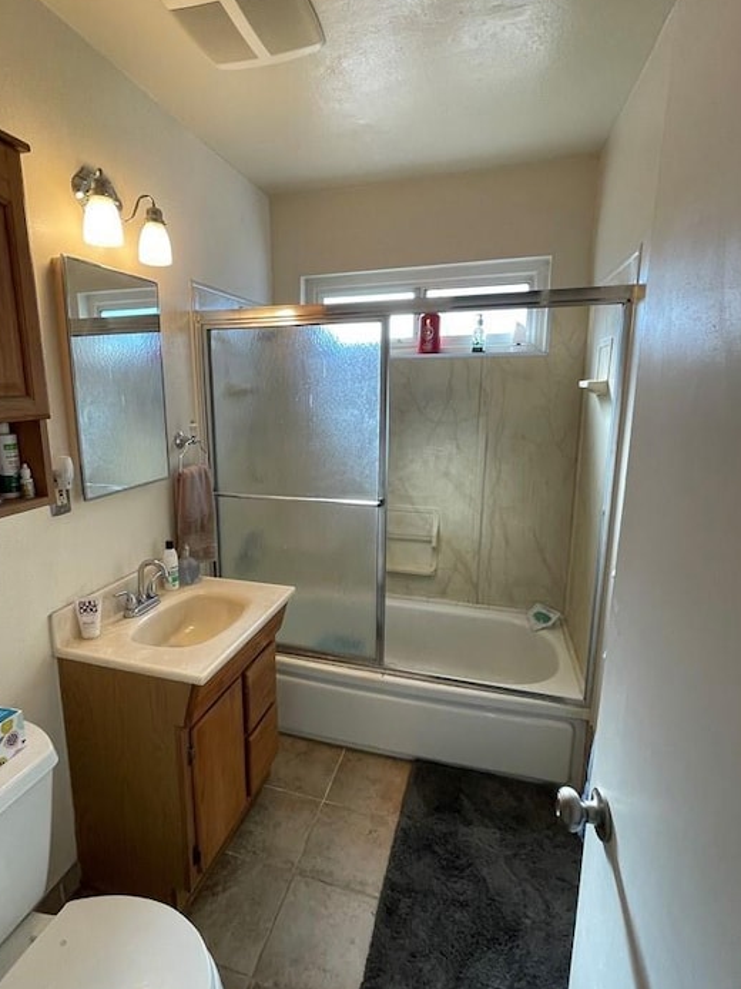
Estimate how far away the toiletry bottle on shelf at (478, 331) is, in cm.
269.5
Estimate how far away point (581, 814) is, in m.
0.785
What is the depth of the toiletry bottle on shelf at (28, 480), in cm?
121.2
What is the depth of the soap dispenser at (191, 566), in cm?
198.9
